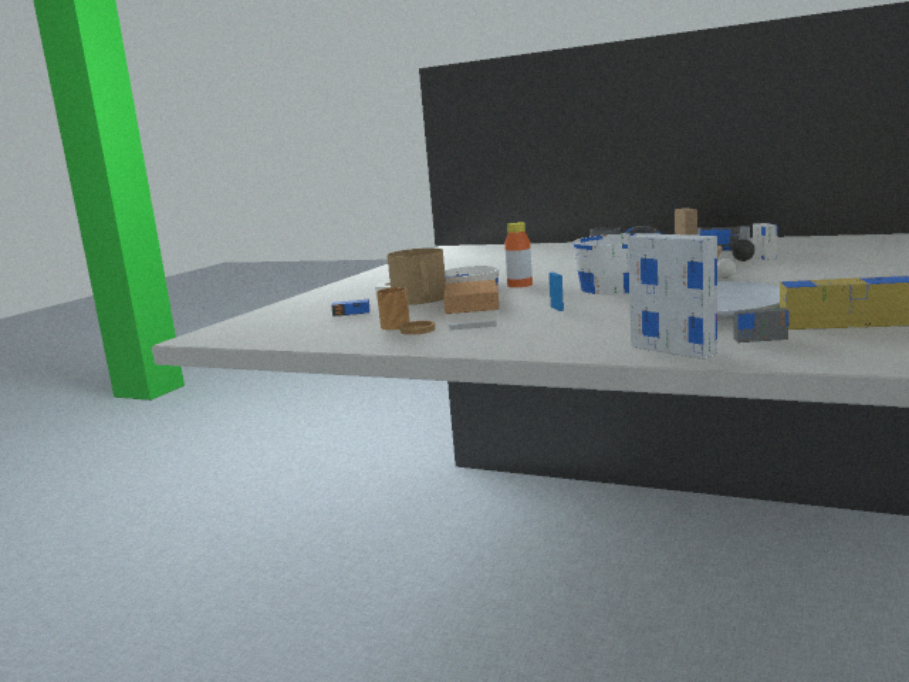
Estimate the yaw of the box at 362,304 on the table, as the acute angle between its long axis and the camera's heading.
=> ~88°
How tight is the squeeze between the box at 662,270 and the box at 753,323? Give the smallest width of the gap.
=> ~2.0 in
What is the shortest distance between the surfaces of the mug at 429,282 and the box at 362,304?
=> ~2.1 in
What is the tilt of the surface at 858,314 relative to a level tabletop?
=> ~90°
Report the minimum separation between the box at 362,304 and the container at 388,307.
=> ~3.9 in
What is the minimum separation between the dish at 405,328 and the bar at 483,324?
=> ~0.8 in
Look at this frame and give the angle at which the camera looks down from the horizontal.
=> ~14°
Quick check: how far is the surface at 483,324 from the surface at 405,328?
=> ~4.3 in
